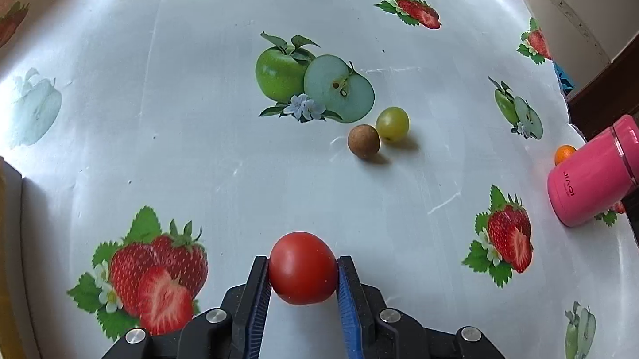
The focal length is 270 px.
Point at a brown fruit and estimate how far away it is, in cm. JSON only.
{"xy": [363, 140], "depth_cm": 16.5}
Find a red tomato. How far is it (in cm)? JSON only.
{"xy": [302, 264], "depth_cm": 10.4}
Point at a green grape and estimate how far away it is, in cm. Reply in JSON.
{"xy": [393, 122], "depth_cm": 17.1}
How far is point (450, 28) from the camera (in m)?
0.256
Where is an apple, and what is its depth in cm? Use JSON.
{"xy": [334, 84], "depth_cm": 19.1}
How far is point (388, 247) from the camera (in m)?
0.157
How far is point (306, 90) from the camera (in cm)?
18.4
